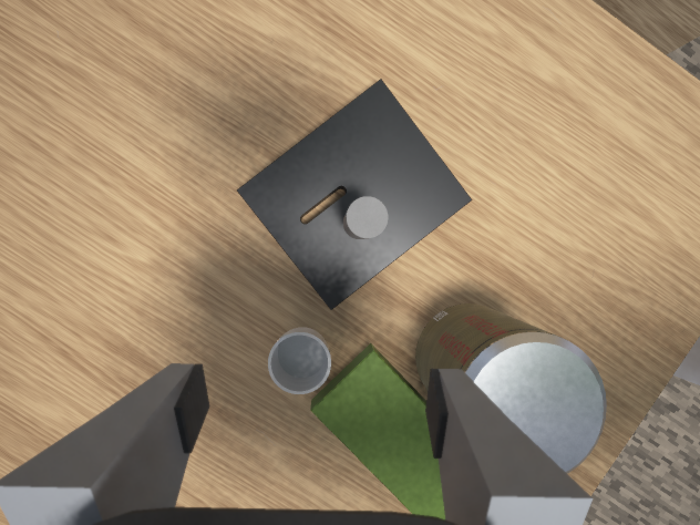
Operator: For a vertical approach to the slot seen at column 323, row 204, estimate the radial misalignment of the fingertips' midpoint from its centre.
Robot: About 6.7 centimetres.
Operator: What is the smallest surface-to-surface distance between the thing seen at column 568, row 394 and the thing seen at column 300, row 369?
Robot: About 5.9 centimetres.
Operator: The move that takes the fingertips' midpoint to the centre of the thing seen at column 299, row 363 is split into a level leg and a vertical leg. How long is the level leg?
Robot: About 3.9 centimetres.
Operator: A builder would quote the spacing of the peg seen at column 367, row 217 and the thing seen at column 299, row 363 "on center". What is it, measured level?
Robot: About 9.8 centimetres.
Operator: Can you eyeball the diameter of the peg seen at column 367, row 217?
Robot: About 2.1 centimetres.
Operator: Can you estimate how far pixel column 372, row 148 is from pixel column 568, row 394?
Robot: About 18.2 centimetres.
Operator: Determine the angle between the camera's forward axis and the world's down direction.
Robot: About 3 deg.
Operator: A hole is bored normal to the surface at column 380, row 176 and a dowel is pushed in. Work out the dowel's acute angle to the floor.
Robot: About 90 deg.
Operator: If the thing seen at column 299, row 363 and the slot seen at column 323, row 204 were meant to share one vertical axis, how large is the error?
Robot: About 10.3 centimetres.
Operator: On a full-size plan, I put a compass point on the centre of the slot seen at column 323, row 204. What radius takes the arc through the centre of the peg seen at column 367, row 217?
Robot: About 2.6 centimetres.
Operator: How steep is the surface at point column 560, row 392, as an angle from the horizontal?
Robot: About 0 deg.
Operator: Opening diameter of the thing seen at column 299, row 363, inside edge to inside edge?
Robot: About 3.6 centimetres.
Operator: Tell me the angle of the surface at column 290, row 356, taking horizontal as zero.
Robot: About 0 deg.
